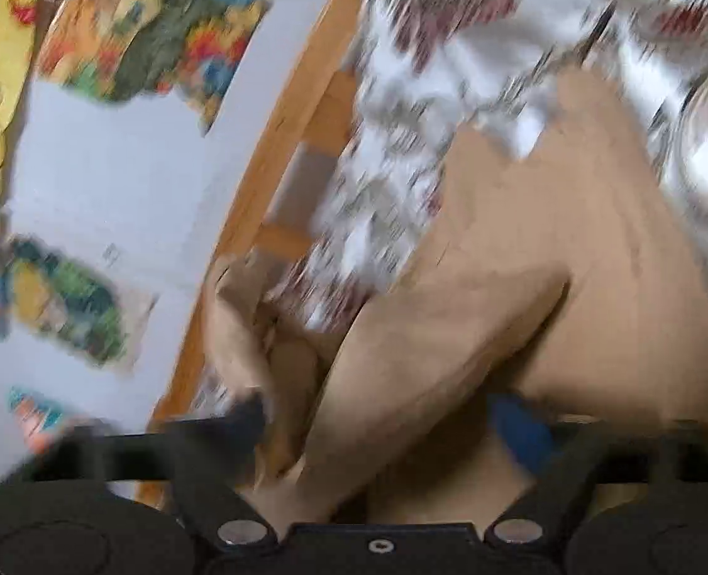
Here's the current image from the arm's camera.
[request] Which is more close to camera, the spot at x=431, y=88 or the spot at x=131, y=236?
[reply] spot at x=431, y=88
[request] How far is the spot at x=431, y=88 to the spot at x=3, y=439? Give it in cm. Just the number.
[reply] 158.8
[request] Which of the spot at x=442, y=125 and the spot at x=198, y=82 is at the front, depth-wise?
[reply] spot at x=442, y=125
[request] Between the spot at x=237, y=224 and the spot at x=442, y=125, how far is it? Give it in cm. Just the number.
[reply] 44.3
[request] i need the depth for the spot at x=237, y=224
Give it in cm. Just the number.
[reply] 73.1
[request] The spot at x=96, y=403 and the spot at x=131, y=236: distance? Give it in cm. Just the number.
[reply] 51.3
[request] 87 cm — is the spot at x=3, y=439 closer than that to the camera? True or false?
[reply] False
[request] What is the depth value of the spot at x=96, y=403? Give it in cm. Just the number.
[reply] 104.7
